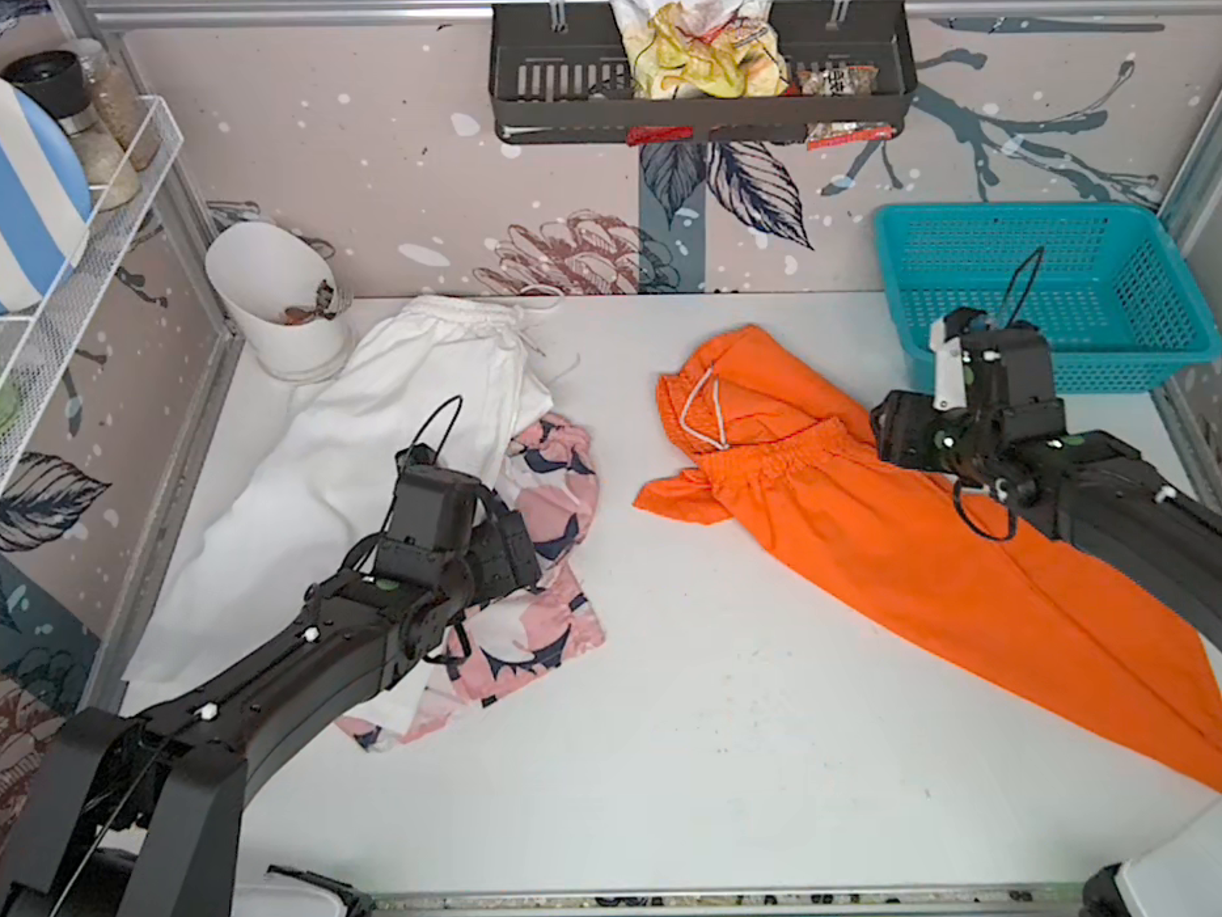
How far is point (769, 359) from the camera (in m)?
1.144
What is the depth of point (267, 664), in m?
0.547
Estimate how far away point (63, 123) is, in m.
0.819
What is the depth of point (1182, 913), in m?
0.606
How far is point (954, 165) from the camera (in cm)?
116.3
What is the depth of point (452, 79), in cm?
103.0
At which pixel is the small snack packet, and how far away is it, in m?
(819, 79), 0.924 m
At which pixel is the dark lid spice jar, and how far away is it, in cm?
(62, 80), 80.4 cm
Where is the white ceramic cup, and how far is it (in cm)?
(271, 282), 111.6 cm
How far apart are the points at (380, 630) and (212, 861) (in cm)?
18.9
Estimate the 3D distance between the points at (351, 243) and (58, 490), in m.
0.449
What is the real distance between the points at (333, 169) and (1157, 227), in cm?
100.4
